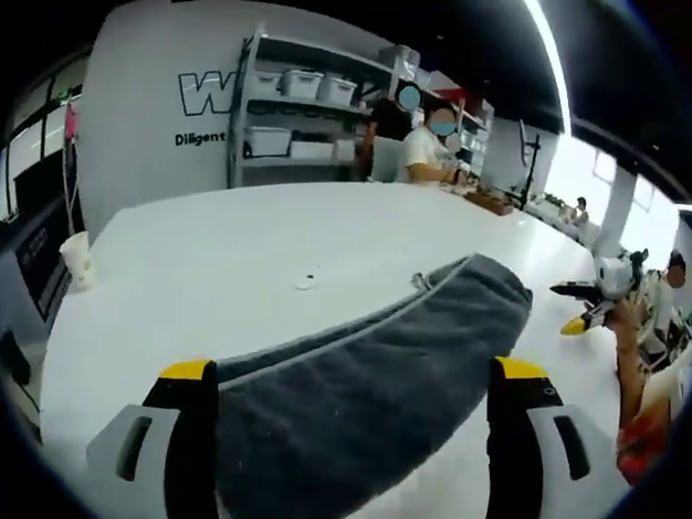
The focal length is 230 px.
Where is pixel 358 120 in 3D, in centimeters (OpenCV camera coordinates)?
(15.6, -179.8, 265.8)

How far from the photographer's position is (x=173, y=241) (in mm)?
390

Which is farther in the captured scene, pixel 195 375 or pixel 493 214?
pixel 493 214

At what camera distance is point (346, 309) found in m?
0.307

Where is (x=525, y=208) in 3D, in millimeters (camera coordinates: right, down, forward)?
(2172, -629, 2177)

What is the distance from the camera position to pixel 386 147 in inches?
63.96

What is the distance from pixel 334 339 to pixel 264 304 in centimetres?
10.5

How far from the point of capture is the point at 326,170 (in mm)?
2634

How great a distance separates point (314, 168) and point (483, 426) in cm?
270.9

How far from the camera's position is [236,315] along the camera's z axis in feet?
0.866

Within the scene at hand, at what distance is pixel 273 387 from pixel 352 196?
0.727 metres

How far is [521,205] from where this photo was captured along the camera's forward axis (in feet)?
5.432

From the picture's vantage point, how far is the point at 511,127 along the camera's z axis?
11.921 feet

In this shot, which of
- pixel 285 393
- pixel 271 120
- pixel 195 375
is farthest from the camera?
pixel 271 120

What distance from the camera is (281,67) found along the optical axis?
1745mm

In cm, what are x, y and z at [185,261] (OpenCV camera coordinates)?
(-28.2, 0.3, 34.1)

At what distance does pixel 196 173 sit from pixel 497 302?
2546 millimetres

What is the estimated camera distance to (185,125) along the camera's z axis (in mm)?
1577

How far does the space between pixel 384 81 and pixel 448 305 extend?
9.655 feet

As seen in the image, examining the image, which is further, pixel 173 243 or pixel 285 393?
pixel 173 243

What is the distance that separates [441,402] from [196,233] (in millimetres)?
524

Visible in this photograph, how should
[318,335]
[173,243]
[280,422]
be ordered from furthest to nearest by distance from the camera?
[173,243] > [318,335] > [280,422]

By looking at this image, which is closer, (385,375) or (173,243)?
(385,375)
